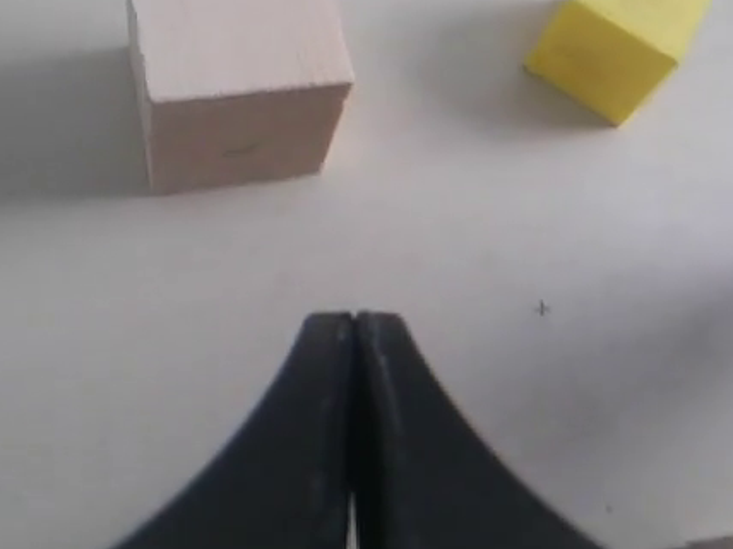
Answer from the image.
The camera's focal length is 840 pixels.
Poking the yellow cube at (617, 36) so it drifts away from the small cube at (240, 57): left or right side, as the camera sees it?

left

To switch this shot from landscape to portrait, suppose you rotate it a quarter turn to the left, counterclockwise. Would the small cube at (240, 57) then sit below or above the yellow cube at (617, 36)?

below

